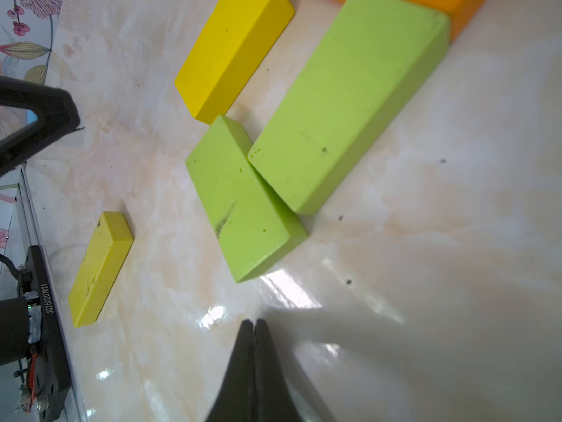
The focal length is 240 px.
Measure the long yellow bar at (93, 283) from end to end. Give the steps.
Physical span ≈ 9.4 cm
Endpoints: (76, 327), (123, 213)
Span in the image = √((123 − 76)² + (327 − 213)²) = 123 px
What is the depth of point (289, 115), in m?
0.081
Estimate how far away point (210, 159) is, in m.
0.103
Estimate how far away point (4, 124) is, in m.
0.400
